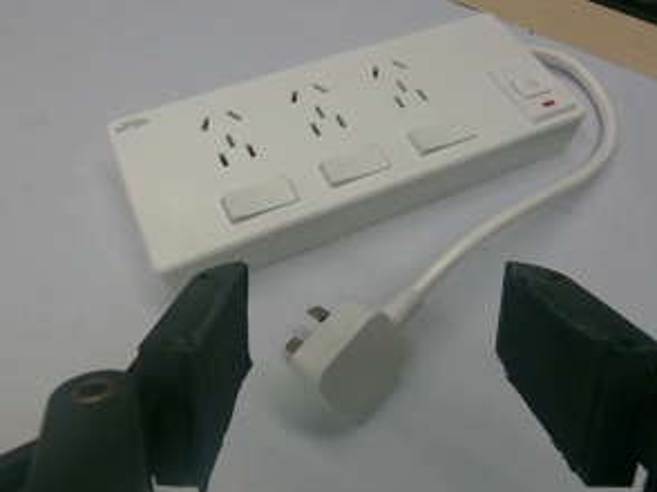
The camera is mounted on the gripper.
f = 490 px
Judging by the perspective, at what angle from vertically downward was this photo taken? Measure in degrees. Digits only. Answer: 32
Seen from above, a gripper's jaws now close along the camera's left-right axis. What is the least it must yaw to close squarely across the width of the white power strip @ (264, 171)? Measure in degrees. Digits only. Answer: 61
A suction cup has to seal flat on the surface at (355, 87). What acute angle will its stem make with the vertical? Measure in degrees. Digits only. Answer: 1
